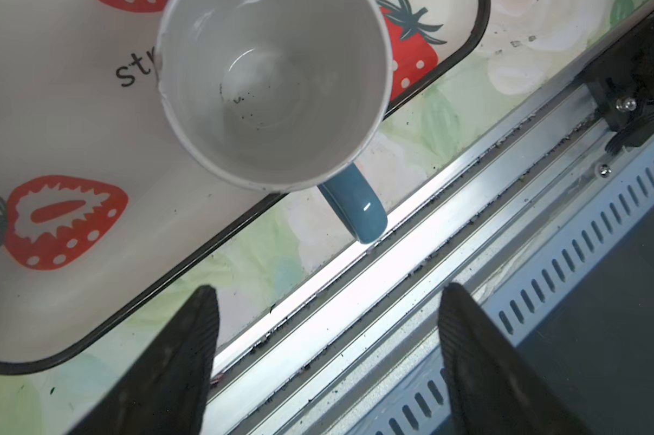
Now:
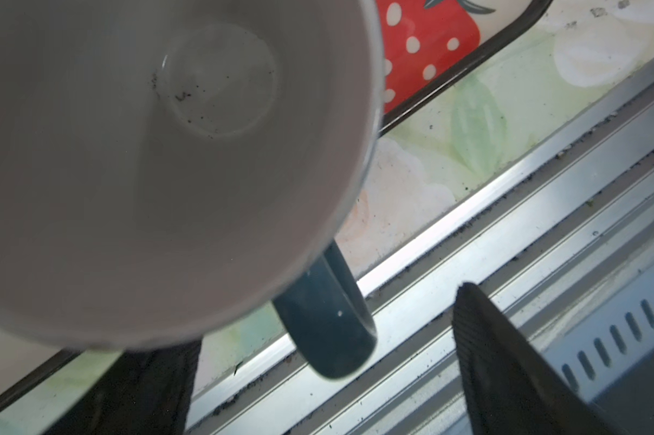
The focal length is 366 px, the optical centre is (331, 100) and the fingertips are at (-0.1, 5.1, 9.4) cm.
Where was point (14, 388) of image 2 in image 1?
[107, 322]
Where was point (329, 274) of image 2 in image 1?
[358, 178]
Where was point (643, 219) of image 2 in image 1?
[558, 189]
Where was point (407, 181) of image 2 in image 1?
[392, 162]
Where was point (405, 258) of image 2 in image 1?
[392, 223]
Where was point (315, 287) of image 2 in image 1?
[348, 187]
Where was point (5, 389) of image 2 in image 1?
[100, 323]
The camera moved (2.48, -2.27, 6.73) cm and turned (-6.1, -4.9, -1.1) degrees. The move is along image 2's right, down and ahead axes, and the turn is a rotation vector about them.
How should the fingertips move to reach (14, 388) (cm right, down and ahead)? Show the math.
Match in image 1: (107, 322)
Lens distortion: small
Without the rotation = (107, 322) rotated by (6.1, 4.9, 1.1) degrees = (155, 260)
Parallax in x = 155 - 14 = 141 px
Pixels from centre = 155 - 331 = -176 px
Depth = (focal length * move right - pixels from centre * move ahead) / parallax = (366 * 2.48 - (-176) * 6.73) / 141 = (907.68 - (-1184.48)) / 141 = 2092.16 / 141 = 14.8 cm
Right of the camera: about -12.8 cm
Down from the camera: about 11.0 cm
Offset = (right, down, depth) - fingertips = (-12.8, 11.0, 14.8) - (-0.1, 5.1, 9.4) = (-12.7, 5.9, 5.4) cm
Would closing now pinch that exact spot? no
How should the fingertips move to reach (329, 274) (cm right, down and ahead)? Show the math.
Match in image 1: (358, 178)
Lens distortion: small
Without the rotation = (358, 178) rotated by (6.1, 4.9, 1.1) degrees = (388, 139)
Parallax in y = 139 - 274 = -135 px
Pixels from centre = 139 - 100 = 39 px
Depth = (focal length * move down - pixels from centre * move ahead) / parallax = (366 * (-2.27) - 39 * 6.73) / (-135) = (-830.82 - 262.47) / (-135) = -1093.29 / (-135) = 8.1 cm
Right of the camera: about 0.0 cm
Down from the camera: about 3.6 cm
Offset = (right, down, depth) - fingertips = (0.0, 3.6, 8.1) - (-0.1, 5.1, 9.4) = (0.1, -1.5, -1.3) cm
Would closing now pinch that exact spot? no
